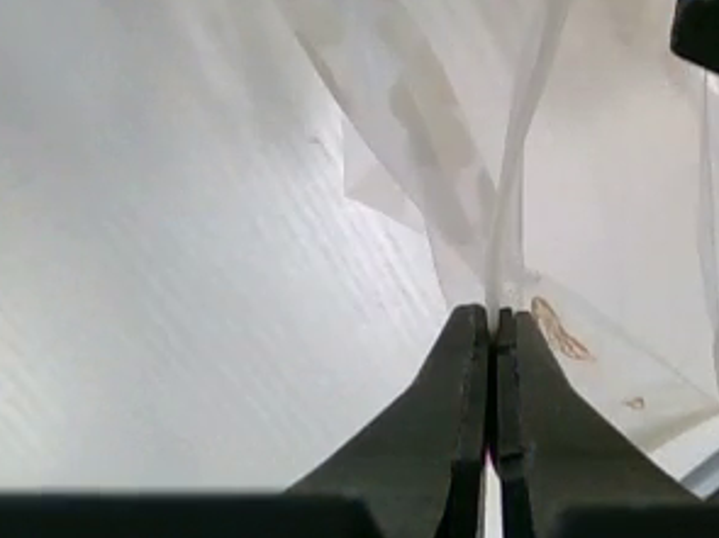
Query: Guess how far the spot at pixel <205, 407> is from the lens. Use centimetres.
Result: Its depth is about 34.8 centimetres.
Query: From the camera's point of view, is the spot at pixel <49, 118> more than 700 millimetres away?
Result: No
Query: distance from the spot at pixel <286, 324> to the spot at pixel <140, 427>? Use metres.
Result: Roughly 0.059 metres.
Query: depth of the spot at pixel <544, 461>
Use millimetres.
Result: Somewhere near 86 millimetres.
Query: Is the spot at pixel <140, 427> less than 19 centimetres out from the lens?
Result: No
